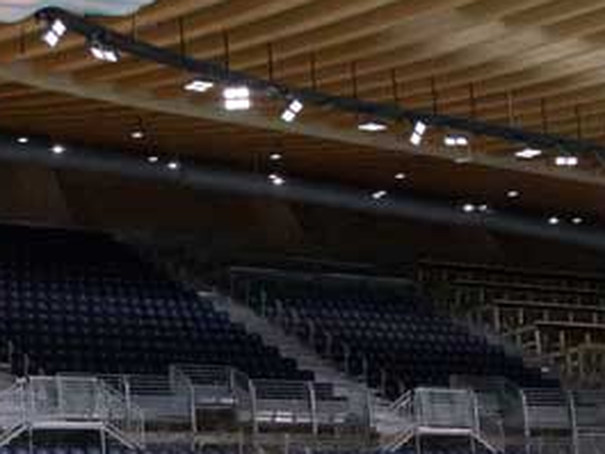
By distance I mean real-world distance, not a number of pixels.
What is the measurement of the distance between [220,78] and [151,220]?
15.5 meters

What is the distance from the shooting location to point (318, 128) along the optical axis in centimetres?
2642

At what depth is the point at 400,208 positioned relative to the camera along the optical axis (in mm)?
37675

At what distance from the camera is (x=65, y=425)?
25572 millimetres

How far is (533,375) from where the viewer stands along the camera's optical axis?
35.5 metres

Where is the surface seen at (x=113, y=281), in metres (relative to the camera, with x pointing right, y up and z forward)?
(-3.37, -0.97, 33.35)

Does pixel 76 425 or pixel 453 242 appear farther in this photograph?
pixel 453 242

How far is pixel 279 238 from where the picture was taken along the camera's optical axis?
126 feet

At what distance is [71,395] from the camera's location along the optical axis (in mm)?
26066

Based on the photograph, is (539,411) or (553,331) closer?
(539,411)

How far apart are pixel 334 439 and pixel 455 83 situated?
7123 millimetres

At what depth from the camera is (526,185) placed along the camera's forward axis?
35685mm

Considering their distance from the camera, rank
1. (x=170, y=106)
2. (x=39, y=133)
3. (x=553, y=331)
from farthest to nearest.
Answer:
(x=553, y=331), (x=39, y=133), (x=170, y=106)

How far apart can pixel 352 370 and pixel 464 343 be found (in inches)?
137

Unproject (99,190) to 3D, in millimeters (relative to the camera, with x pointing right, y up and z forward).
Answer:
(-3983, 715, 36819)

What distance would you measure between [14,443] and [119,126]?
6.52 metres

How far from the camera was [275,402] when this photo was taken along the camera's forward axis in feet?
94.5

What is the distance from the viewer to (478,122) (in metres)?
25.9

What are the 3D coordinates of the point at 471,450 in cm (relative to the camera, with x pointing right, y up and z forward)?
(269, -356, 2989)

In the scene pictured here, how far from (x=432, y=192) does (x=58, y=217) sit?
7.38m

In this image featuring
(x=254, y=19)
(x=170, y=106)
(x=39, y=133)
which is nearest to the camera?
(x=254, y=19)

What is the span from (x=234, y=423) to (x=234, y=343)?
12.1 ft

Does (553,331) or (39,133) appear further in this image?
(553,331)
